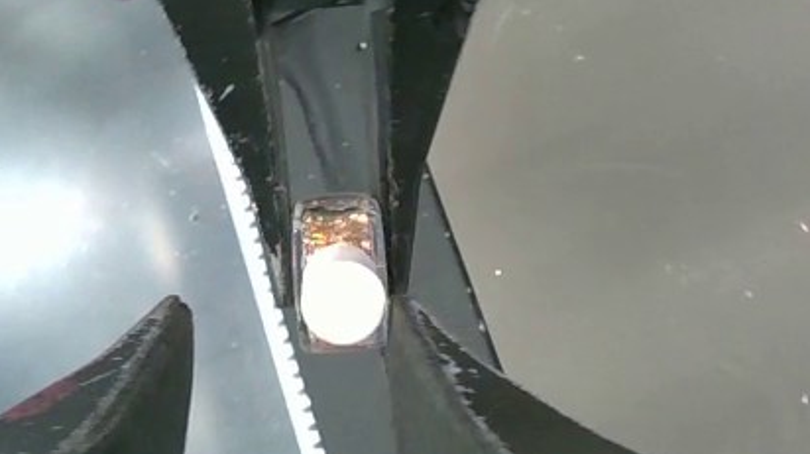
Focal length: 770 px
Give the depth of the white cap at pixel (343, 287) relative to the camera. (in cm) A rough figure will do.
Maybe 15 centimeters.

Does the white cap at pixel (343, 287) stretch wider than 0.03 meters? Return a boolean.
False

